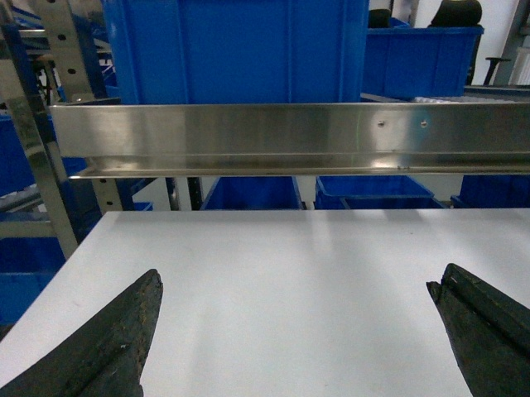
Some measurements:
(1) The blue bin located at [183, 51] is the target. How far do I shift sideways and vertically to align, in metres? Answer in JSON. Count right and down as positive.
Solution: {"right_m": -0.119, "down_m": -0.025}
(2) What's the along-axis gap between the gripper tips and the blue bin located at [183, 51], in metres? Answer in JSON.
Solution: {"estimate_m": 0.384}
